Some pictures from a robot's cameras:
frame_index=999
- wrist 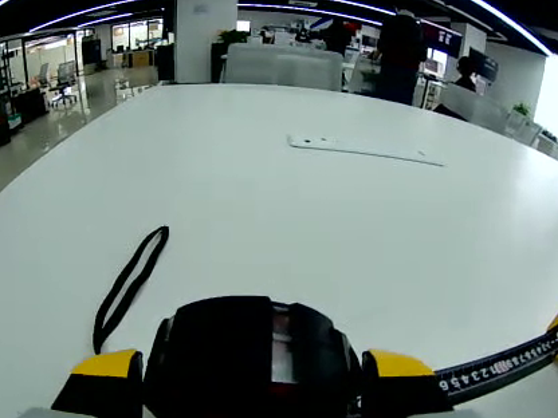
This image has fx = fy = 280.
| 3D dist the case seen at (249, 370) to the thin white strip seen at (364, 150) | 0.44 metres |
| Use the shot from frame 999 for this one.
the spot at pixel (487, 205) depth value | 0.36 metres |
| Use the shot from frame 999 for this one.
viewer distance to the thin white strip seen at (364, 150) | 0.46 metres |
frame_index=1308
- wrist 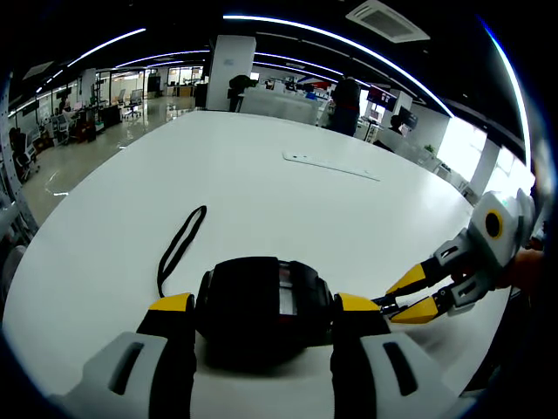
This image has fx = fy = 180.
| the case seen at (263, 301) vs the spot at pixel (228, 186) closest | The case seen at (263, 301) |
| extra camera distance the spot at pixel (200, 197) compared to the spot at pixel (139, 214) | 0.05 metres |
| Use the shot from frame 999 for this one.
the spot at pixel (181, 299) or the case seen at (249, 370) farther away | The spot at pixel (181, 299) |
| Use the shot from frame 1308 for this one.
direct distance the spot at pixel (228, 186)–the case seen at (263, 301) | 0.25 metres |
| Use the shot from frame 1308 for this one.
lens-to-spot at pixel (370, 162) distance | 0.62 metres |
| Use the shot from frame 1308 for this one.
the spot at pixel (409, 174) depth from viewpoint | 0.67 metres |
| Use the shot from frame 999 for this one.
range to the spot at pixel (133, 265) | 0.19 metres |
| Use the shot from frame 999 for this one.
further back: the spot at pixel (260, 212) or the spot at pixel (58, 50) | The spot at pixel (58, 50) |
